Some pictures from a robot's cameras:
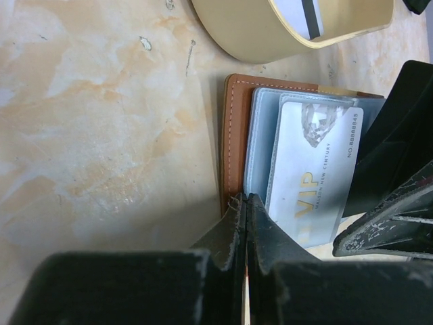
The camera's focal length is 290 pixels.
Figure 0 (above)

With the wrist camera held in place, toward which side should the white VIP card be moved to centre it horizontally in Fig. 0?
Left

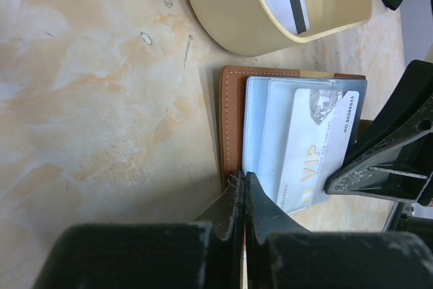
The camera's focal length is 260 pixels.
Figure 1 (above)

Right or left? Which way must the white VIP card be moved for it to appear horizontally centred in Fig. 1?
Left

